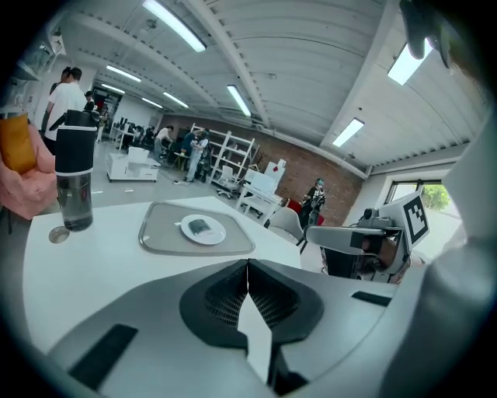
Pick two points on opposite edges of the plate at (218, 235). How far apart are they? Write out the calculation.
Real span ~ 15.6 cm
Edge pixels: (180, 222), (225, 237)
Span in pixels = sqrt((225 - 180)**2 + (237 - 222)**2) = 47 px
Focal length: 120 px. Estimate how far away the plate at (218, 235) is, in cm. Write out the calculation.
Depth = focal length * real span / span in pixels = 120 * 15.6 / 47 = 39.8 cm
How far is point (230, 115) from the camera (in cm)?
374.6
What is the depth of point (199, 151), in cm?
312.8
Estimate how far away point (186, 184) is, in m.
2.96
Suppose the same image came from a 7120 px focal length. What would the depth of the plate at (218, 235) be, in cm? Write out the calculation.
Depth = focal length * real span / span in pixels = 7120 * 15.6 / 47 = 2363.2 cm
